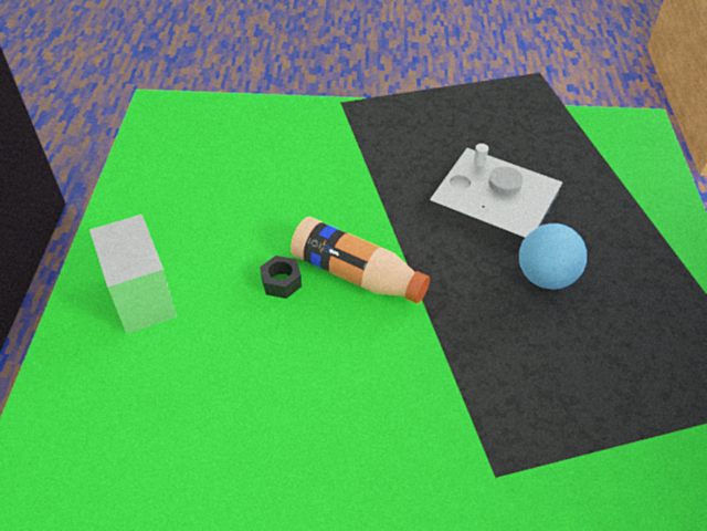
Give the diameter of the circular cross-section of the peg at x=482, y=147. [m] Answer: 0.014 m
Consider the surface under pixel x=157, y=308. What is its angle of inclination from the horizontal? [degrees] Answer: 90 deg
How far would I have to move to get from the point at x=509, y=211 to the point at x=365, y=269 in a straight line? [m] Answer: 0.195 m
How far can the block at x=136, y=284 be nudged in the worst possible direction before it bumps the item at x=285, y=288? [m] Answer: 0.091 m
